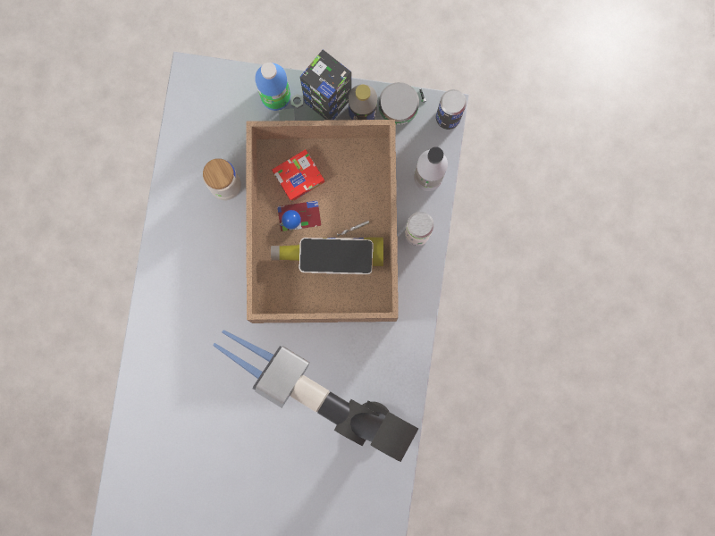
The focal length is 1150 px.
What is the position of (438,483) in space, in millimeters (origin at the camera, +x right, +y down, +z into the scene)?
(228, 609, 3233)

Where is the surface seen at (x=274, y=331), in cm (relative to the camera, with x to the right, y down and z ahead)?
(-17.2, 13.3, 238.2)

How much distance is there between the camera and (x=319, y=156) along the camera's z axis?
241.9cm

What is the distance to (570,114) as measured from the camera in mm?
3348

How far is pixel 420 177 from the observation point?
2313 millimetres

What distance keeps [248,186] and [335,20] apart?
1.233 m

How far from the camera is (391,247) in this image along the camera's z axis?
91.55 inches

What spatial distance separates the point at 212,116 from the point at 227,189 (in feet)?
0.697

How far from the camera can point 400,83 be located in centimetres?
240.4

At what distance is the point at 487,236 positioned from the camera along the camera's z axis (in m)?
3.309

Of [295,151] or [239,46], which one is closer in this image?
[295,151]

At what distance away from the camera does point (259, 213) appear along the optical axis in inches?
94.71

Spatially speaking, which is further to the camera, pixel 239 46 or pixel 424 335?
pixel 239 46

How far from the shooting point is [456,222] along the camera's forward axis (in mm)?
3313

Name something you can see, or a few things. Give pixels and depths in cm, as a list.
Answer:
- box (326,86): 222.9 cm

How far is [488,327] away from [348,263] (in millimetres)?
1050

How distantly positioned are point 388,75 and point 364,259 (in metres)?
1.173
